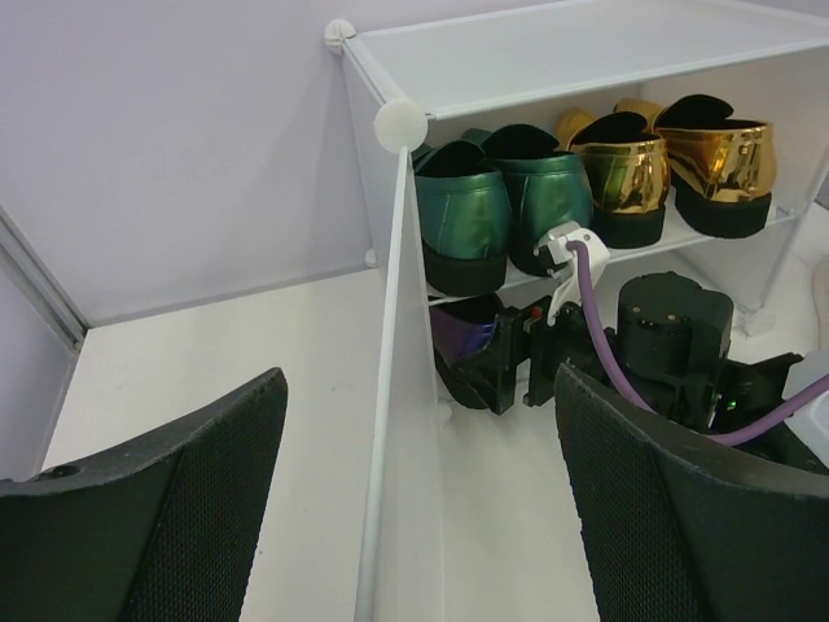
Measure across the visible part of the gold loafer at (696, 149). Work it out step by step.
Real span ≈ 14.4 cm
Edge pixels: (693, 95), (701, 232)
Apparent span = √((701 - 693)² + (232 - 95)²) = 137 px
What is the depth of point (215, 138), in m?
0.619
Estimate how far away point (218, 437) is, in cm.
10.0
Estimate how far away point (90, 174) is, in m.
0.611
